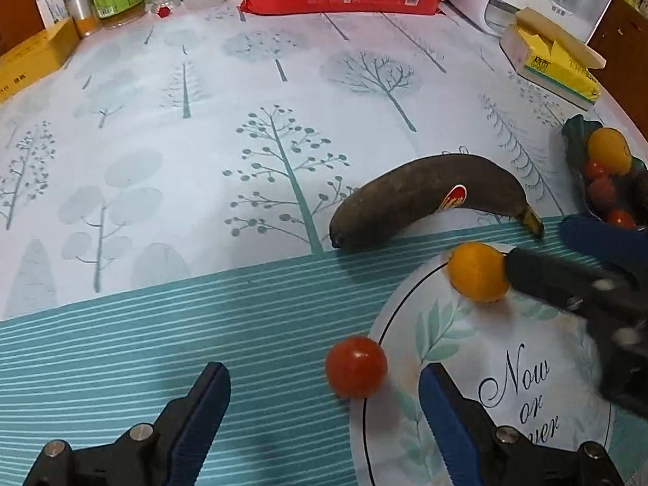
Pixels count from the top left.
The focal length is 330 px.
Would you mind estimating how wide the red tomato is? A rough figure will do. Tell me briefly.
Somewhere near 3 centimetres.

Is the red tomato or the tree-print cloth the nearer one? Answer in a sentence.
The red tomato is nearer the lens.

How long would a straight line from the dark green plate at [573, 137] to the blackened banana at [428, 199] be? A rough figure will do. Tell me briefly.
Roughly 22 centimetres in a straight line.

